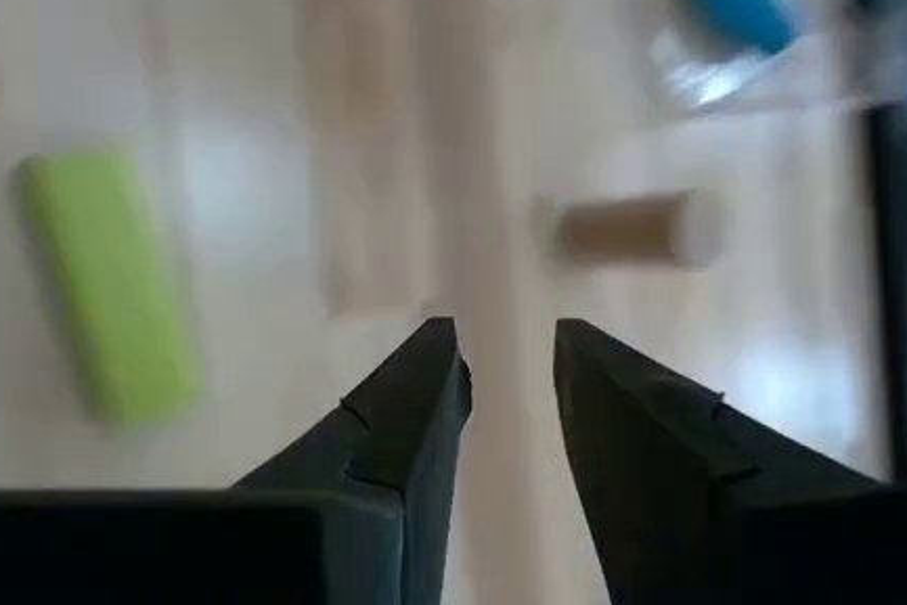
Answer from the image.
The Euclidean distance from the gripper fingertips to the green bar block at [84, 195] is 0.13 m.
